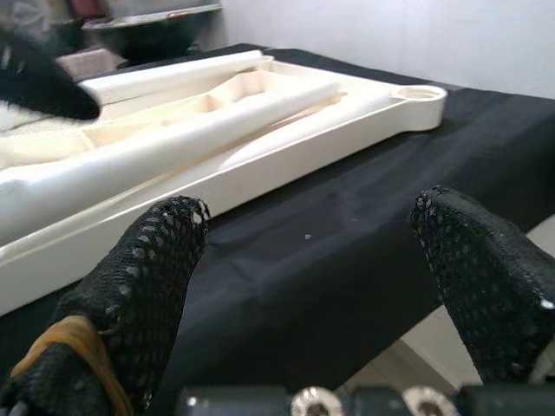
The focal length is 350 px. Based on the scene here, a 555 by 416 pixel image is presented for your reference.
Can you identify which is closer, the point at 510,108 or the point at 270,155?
the point at 270,155

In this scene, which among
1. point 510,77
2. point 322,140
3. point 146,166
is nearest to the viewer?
point 146,166

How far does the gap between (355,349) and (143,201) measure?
174 mm

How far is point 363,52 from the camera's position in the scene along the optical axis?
59.5cm

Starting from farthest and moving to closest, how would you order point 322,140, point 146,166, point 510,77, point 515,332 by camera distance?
point 510,77 > point 322,140 > point 146,166 > point 515,332

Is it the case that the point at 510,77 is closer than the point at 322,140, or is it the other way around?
the point at 322,140

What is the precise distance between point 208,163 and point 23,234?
123mm

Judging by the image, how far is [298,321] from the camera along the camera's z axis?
21.2cm

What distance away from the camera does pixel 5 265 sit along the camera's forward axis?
0.185 metres

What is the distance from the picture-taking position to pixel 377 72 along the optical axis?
56.6 centimetres

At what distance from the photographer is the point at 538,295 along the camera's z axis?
0.057 metres

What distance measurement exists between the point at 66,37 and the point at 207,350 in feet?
3.835

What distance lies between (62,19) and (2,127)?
0.854m

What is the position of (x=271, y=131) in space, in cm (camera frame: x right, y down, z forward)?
(-0.4, -6.4, 30.7)

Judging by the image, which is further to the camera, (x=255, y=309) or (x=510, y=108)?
(x=510, y=108)

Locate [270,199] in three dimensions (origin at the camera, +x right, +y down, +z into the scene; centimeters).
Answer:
(-0.5, -0.4, 28.5)

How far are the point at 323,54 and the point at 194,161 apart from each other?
516 millimetres

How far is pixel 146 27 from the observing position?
34.54 inches

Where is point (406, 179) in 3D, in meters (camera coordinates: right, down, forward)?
(0.109, -0.021, 0.292)

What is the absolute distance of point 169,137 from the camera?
0.818ft

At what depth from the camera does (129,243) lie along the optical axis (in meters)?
0.070

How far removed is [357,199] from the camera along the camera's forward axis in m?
0.273

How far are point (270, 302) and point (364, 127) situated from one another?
20.2cm
